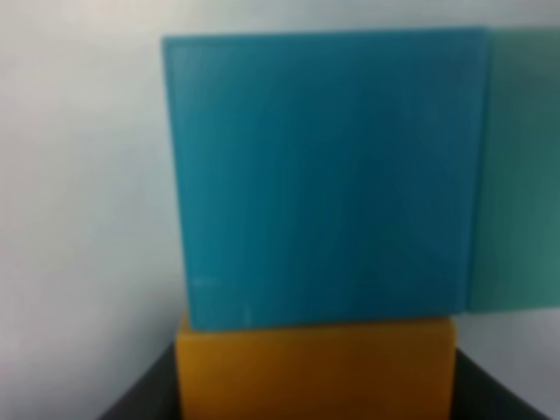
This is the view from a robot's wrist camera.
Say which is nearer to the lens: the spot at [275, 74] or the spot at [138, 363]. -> the spot at [275, 74]
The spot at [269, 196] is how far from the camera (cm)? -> 8.3 cm
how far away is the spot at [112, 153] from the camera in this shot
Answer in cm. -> 11.0 cm
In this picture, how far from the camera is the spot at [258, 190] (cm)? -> 8.2 cm
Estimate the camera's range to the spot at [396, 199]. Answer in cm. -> 8.5 cm
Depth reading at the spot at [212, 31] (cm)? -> 10.5 cm
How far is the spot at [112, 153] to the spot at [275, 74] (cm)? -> 4.8 cm
